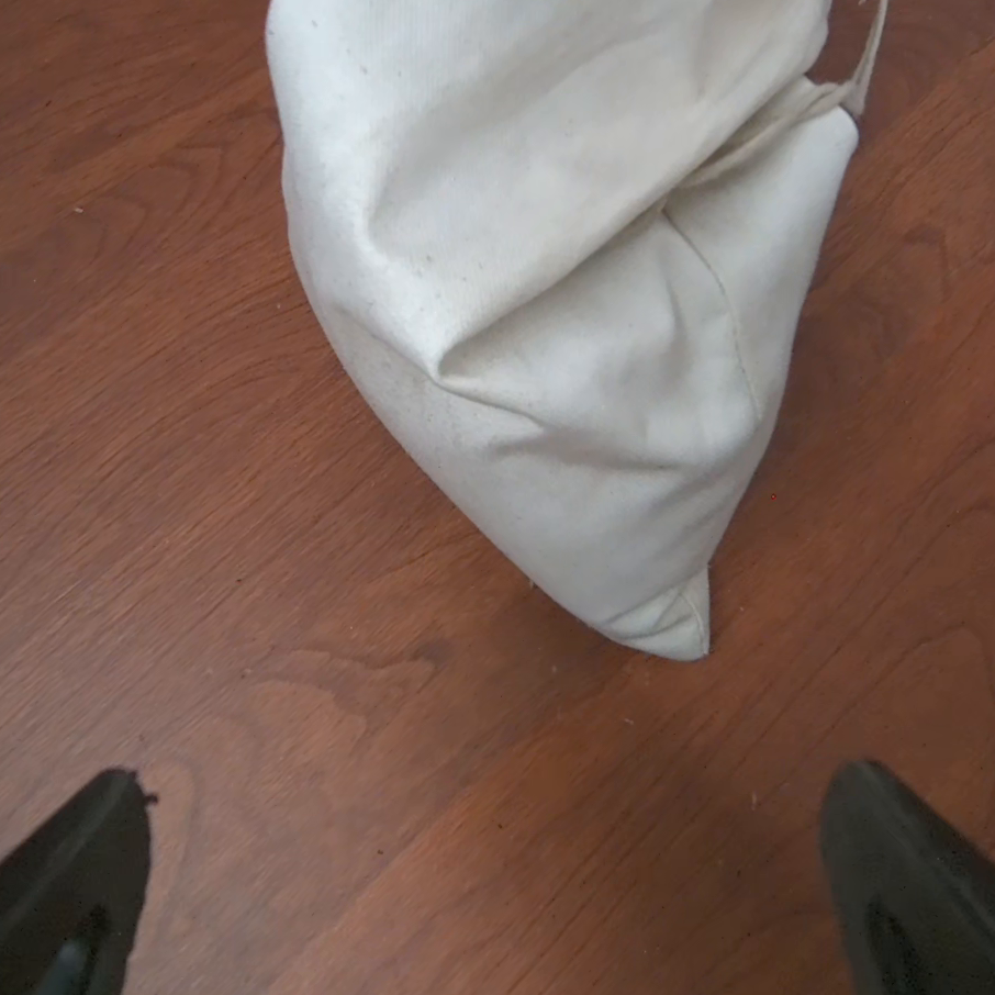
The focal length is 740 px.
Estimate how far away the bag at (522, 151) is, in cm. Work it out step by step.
Physical size ≈ 11.8 cm
Opposite edges: (276, 94), (825, 223)
Apparent size = √((825 − 276)² + (223 − 94)²) = 564 px
Depth = focal length × physical size / apparent size = 740 × 11.8 / 564 = 15.5 cm
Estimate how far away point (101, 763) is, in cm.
20.6
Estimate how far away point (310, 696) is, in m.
0.213
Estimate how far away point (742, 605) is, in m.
0.224
